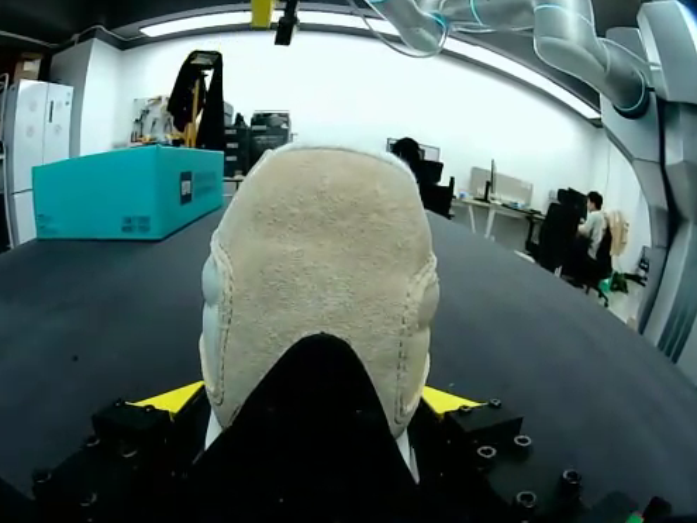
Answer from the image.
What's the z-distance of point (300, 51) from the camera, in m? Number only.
2.60
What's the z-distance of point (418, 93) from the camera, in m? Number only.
2.89
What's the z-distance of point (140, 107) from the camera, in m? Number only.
2.49
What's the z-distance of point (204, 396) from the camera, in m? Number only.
0.08
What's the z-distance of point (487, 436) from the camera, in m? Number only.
0.06
